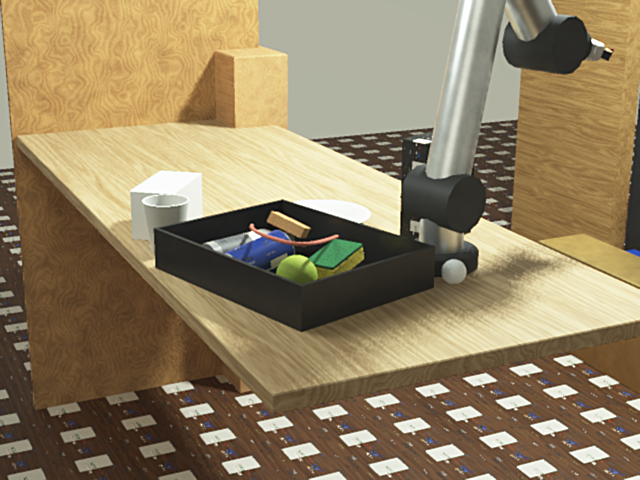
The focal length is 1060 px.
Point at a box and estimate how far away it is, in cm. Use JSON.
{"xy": [288, 225], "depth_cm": 191.8}
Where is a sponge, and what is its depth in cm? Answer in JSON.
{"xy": [337, 257], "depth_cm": 180.1}
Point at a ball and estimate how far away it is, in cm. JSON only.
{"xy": [453, 271], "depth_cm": 180.8}
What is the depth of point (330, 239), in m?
1.829
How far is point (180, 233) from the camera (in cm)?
191.8
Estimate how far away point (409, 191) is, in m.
1.881
